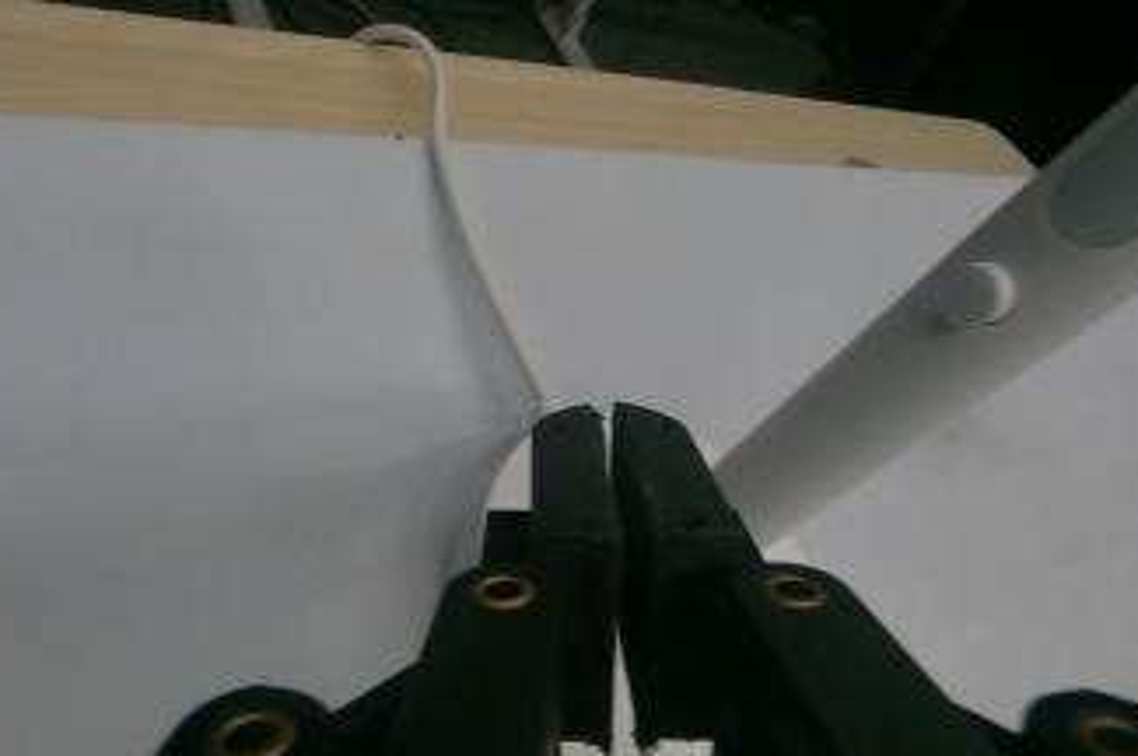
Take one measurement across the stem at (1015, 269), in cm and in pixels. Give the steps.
True size ~ 2.1 cm
Endpoints: (979, 228), (1074, 336)
Size in pixels = sqrt((1074 - 979)**2 + (336 - 228)**2) = 144 px
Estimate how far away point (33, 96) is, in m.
0.26
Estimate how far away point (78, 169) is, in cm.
23.5
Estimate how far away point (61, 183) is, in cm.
23.0
